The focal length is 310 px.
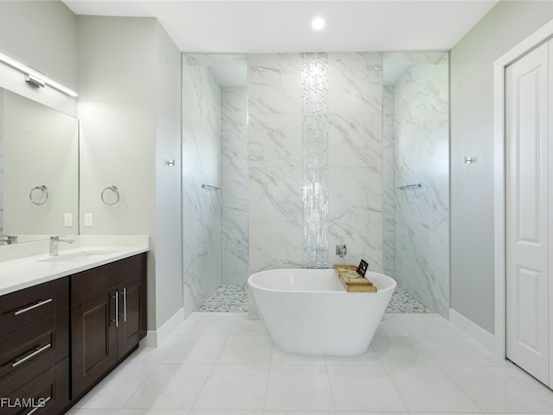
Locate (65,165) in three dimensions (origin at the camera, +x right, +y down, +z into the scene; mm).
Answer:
(-1718, -346, 2586)

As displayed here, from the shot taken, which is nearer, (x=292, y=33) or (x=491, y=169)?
(x=491, y=169)

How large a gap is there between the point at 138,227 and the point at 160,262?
36 centimetres

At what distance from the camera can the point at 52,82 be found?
2437 millimetres

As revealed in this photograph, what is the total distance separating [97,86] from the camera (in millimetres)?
2708

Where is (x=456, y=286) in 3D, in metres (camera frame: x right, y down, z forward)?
(1.84, 0.81, 3.05)

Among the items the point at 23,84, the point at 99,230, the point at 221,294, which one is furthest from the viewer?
the point at 221,294

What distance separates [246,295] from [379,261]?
191cm

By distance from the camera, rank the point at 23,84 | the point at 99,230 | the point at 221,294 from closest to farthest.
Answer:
the point at 23,84
the point at 99,230
the point at 221,294

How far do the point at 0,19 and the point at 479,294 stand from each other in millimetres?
4145

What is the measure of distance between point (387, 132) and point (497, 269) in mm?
2756

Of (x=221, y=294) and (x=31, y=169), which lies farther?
(x=221, y=294)

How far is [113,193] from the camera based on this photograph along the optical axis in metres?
2.70

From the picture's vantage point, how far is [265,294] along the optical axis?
2418 mm

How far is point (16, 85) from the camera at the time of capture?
2192mm

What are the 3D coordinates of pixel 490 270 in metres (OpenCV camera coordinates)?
(1.82, 0.53, 2.52)

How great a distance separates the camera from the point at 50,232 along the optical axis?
7.97 ft

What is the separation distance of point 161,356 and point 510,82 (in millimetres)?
3517

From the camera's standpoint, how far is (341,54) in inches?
130

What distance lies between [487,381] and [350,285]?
43.4 inches

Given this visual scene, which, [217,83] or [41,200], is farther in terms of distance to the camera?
[217,83]

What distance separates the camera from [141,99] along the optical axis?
2.69m

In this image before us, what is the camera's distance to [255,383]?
2.10 m
